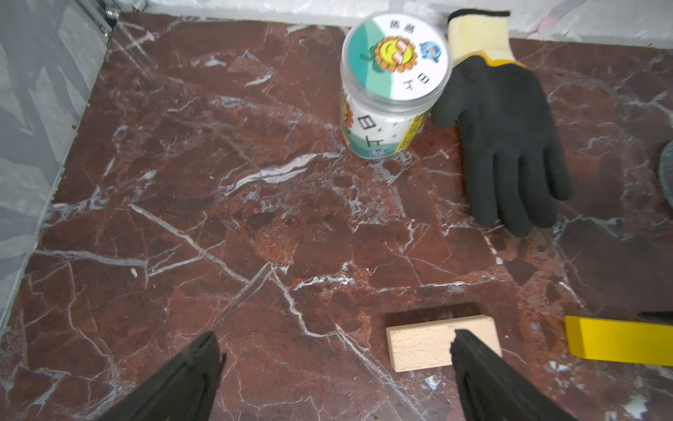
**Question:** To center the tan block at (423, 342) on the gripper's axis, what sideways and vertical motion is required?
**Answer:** Slide 0.072 m to the right and 0.091 m down.

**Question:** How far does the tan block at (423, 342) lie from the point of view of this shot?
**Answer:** 0.194 m or so.

